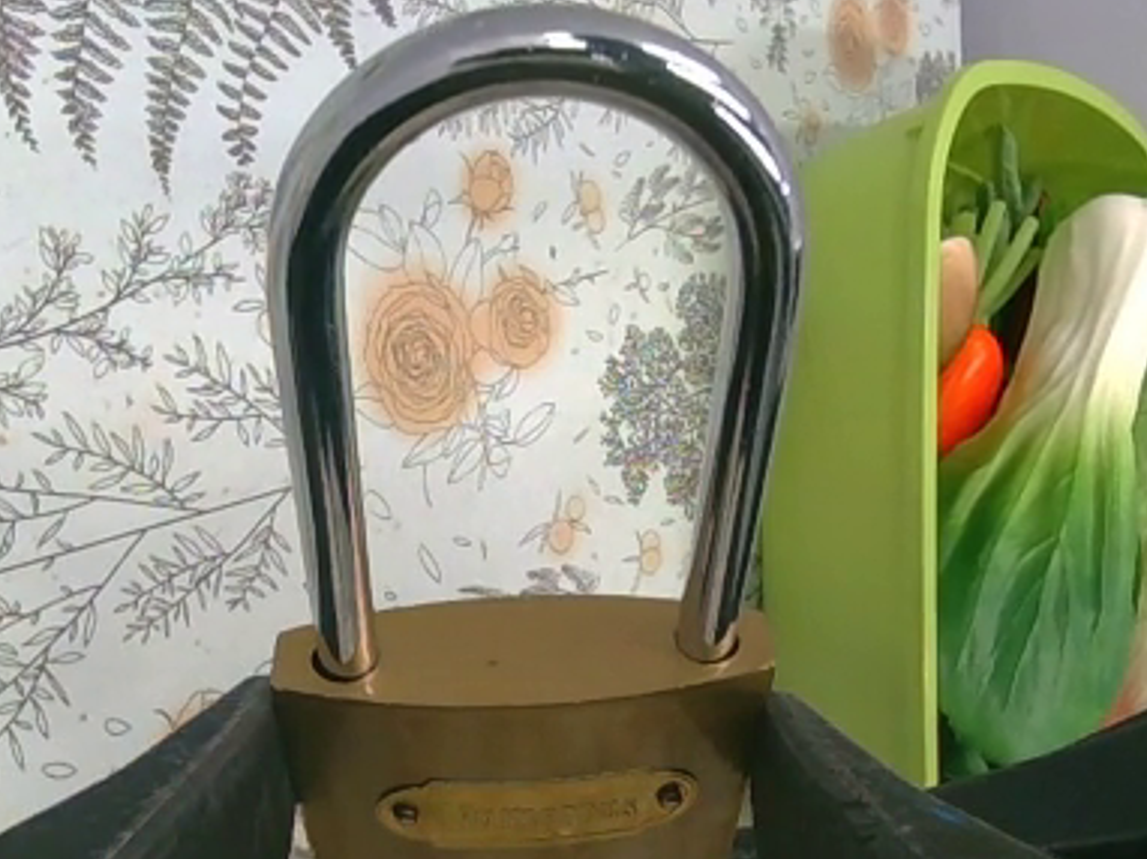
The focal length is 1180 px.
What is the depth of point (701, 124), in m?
0.091
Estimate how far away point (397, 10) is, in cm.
30.7
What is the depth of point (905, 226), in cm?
37.4
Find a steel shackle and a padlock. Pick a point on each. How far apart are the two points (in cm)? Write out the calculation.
Steel shackle: pixel (487, 55), depth: about 8.8 cm
Padlock: pixel (508, 752), depth: about 12.9 cm
Difference across the image: about 5.8 cm
Depth difference = 12.9 - 8.8 = 4.1 cm
Total distance = sqrt(difference across the image^2 + depth difference^2) = sqrt(5.8^2 + 4.1^2) = 7.1 cm
